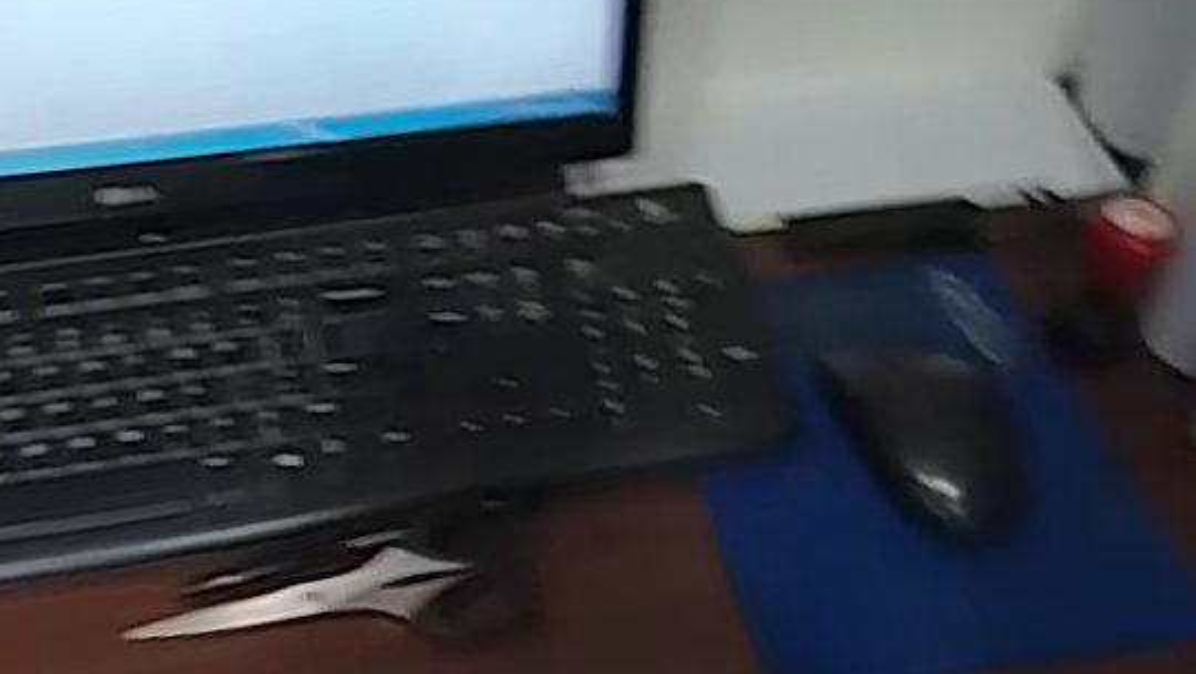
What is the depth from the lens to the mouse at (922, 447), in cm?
58.1
